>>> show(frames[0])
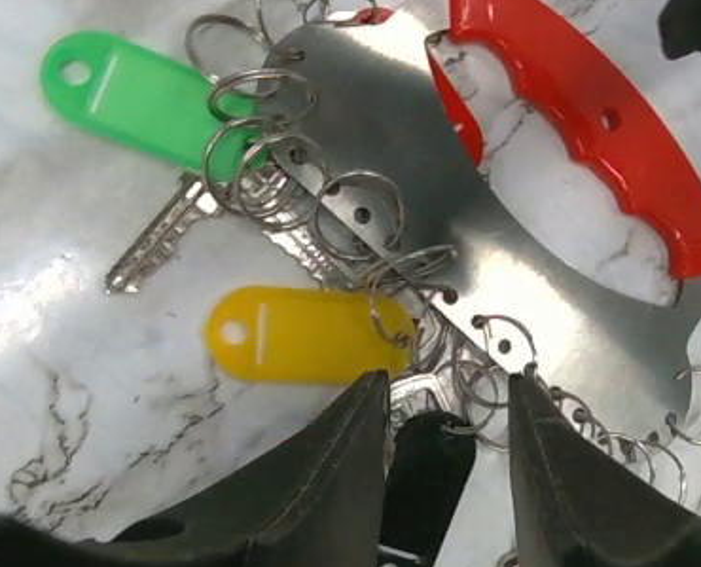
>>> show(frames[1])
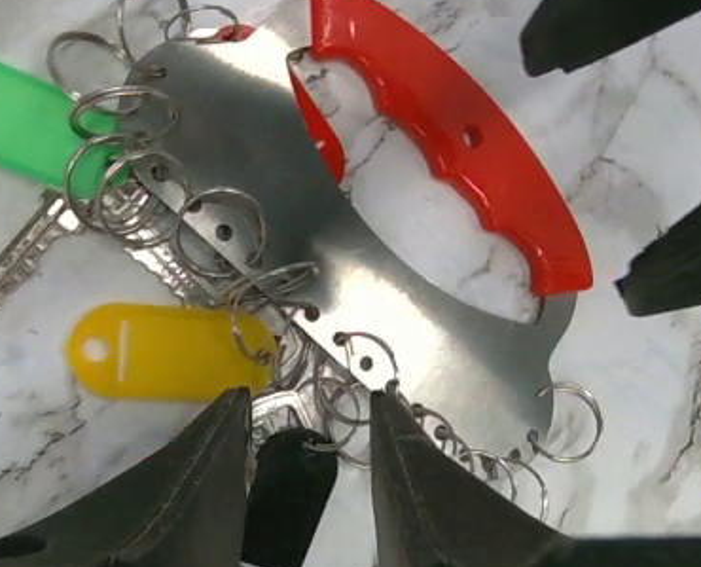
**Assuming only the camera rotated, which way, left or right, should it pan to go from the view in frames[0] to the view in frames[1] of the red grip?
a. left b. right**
b

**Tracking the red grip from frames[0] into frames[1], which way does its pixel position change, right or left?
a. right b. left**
b

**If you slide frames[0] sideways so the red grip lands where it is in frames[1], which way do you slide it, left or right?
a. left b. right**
a

